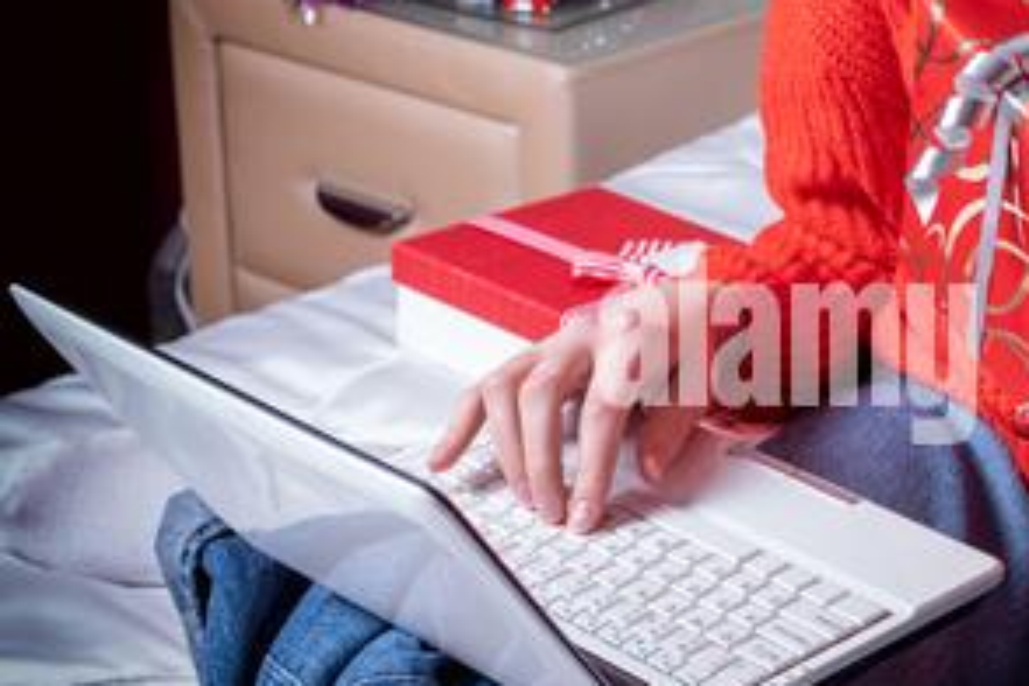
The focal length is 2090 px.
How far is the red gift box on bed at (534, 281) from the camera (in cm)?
128.6
